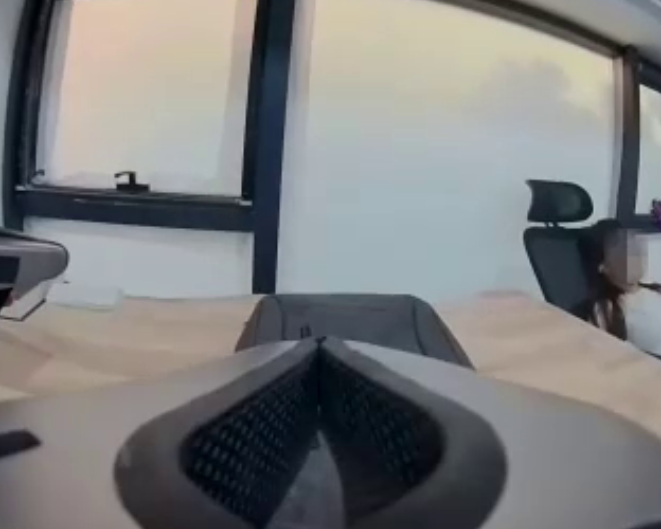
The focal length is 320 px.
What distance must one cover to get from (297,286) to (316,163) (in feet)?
1.356

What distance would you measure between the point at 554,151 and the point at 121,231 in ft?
5.459

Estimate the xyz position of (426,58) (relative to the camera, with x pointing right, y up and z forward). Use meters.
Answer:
(0.347, 0.702, 0.934)

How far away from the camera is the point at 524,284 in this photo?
125.6cm

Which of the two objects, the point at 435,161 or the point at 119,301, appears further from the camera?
the point at 435,161

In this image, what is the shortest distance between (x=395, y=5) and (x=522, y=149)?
73.6 cm

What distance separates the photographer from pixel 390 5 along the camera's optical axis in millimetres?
855

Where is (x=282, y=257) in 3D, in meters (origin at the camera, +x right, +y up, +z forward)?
(-0.156, 0.022, 1.055)

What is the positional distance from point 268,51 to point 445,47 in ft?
2.121

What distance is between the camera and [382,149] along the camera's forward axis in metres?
1.006

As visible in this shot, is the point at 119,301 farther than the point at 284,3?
No

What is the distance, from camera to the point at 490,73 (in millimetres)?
983

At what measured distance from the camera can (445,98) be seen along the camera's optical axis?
0.987 m

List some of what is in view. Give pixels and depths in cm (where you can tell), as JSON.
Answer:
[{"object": "dark bag", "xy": [346, 318]}, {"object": "office chair", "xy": [560, 219], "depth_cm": 103.9}, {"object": "wide window", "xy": [284, 113]}, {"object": "pale wooden worktop", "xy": [581, 362], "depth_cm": 51.4}]

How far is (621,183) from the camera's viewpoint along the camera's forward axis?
1.197 meters

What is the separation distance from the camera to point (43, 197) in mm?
832

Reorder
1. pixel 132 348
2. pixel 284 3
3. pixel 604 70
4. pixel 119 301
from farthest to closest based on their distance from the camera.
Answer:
pixel 604 70
pixel 284 3
pixel 119 301
pixel 132 348

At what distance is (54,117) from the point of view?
80.5 centimetres
